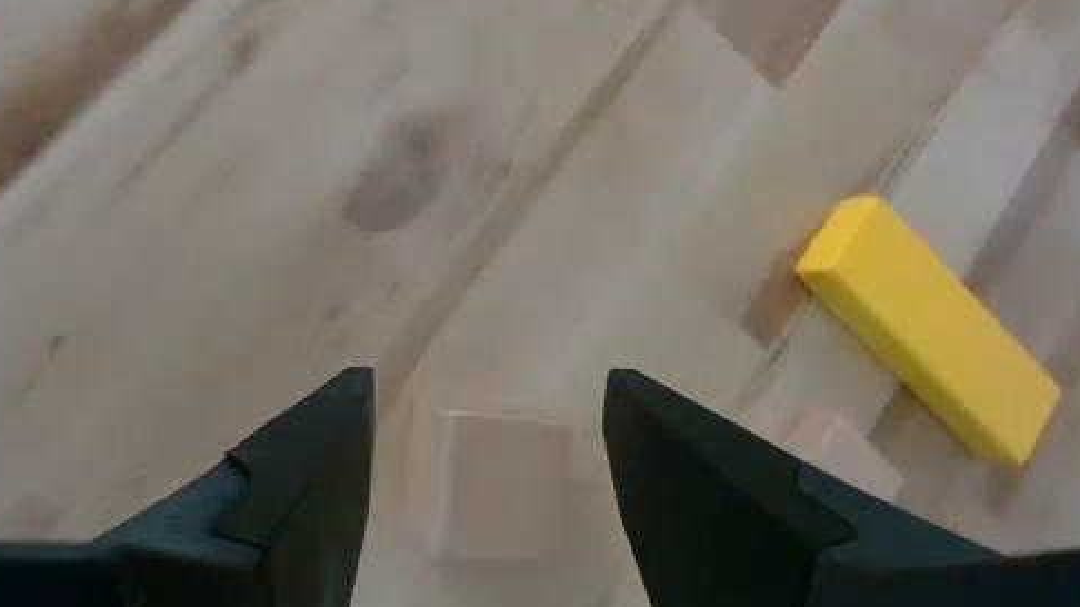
How wide is the yellow block at x=872, y=272 from the gripper's point of view? Tell me briefly. I'd put it at 31 millimetres.
Looking at the plain wood block at x=487, y=476, how wide is it? Tell me briefly. That'd be about 42 millimetres.
Please tell me the depth of the yellow block at x=872, y=272 as seen from the camera. Tell me briefly. It's about 200 millimetres away.
